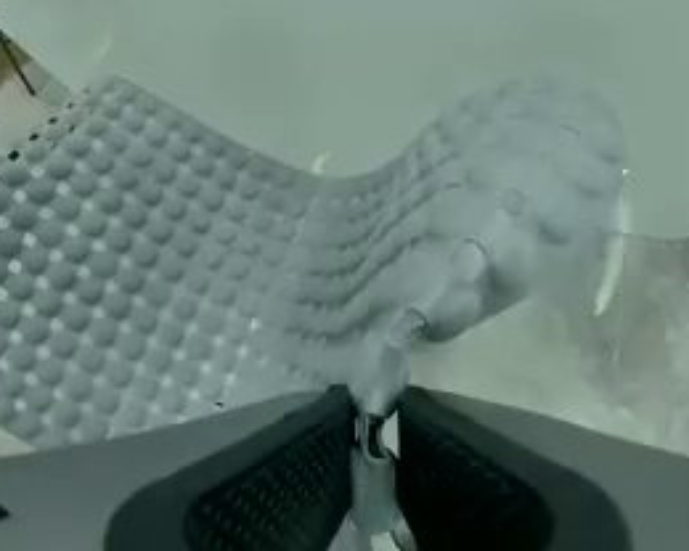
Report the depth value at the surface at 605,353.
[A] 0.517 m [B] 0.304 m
[A] 0.517 m
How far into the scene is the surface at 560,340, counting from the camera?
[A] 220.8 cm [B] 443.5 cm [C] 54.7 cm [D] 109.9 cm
[C] 54.7 cm
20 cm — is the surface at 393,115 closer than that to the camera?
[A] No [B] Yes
[A] No
